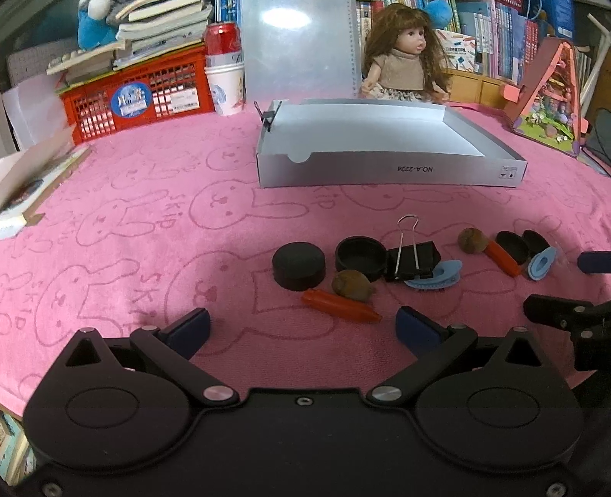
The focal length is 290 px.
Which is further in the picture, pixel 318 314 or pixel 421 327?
pixel 318 314

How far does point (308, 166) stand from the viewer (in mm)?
250

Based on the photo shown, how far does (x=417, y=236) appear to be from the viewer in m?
0.211

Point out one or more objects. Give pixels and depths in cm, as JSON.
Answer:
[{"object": "pink towel", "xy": [133, 229], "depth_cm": 22.8}]

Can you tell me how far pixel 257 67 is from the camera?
1.515 ft

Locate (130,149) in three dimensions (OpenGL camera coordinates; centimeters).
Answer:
(-29.4, 16.3, -39.5)

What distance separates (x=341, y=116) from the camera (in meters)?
0.424

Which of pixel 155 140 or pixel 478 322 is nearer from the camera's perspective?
pixel 478 322

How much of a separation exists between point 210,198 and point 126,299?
0.413 feet

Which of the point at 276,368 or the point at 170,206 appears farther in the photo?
the point at 170,206

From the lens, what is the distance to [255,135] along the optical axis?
38.3 centimetres

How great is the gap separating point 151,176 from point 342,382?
12.18 inches

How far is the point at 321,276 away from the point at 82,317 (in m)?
0.173

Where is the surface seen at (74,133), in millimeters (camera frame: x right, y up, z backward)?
(-560, 274, -484)

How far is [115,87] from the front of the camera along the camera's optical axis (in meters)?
0.447

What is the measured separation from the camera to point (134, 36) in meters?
0.378

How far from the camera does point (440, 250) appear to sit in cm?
19.8

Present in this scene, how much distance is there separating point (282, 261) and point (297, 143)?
211mm
